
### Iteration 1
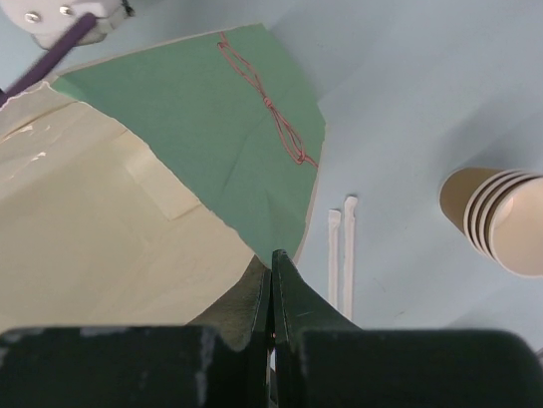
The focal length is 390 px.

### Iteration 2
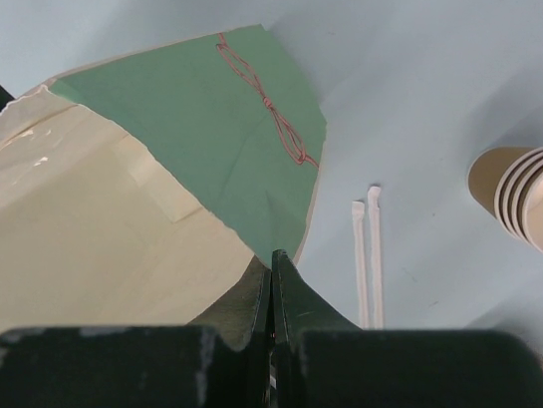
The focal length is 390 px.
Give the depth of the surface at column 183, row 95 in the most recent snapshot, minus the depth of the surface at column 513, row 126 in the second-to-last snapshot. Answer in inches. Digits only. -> -11.0
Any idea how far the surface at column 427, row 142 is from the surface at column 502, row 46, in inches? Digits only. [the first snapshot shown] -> 4.9
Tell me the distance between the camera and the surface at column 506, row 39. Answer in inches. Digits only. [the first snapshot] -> 16.1
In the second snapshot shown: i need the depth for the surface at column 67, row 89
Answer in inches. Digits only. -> 4.4
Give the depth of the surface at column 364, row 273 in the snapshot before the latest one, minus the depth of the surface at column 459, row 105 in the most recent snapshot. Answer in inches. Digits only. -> 2.5
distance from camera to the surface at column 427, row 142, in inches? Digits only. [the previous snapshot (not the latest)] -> 17.0
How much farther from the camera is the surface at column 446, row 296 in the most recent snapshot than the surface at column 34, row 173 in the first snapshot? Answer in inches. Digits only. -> 10.8
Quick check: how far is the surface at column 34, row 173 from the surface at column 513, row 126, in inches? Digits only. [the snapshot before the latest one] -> 18.2
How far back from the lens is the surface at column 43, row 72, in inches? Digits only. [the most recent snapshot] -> 16.4
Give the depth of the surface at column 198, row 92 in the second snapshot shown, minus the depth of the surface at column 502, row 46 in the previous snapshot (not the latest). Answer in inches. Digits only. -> -9.7
